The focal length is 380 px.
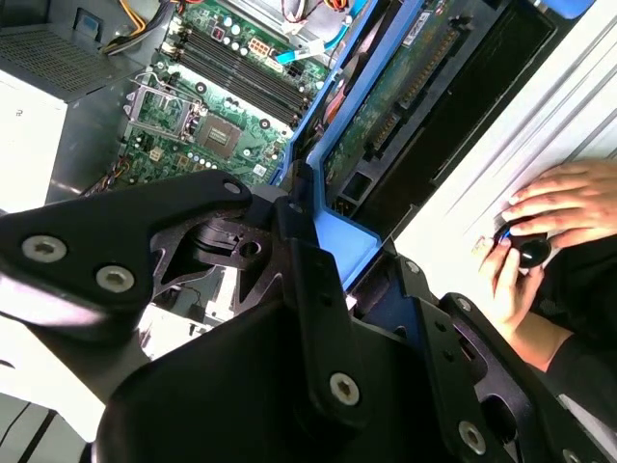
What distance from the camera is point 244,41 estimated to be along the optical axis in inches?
14.46

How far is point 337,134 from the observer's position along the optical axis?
15.6 centimetres

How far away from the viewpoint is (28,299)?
0.201 feet

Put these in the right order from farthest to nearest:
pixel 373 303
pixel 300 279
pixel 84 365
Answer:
pixel 373 303
pixel 300 279
pixel 84 365

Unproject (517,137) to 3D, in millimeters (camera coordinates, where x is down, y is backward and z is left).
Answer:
(-107, -438, -243)

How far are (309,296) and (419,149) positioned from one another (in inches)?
2.77

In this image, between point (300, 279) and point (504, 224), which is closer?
point (300, 279)

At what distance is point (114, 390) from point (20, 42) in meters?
0.347

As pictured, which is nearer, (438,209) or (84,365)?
(84,365)

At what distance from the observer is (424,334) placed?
0.092 meters

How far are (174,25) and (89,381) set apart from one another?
1.194 ft

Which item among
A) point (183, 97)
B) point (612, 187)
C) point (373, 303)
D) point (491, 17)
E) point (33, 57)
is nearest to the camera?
point (491, 17)

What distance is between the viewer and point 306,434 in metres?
0.063

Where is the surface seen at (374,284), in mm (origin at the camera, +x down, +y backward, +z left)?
(19, -133, -23)

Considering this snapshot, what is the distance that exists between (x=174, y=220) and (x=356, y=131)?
8.2 centimetres

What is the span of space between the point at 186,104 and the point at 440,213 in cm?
33.1

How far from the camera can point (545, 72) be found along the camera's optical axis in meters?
0.401

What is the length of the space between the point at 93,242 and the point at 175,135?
37.2cm

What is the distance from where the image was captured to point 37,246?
0.215ft

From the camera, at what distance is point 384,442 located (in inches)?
2.65

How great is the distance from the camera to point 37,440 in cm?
108.3

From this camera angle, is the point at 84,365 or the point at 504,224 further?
the point at 504,224

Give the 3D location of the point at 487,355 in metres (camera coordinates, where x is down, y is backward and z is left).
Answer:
(0.035, -0.106, -0.050)
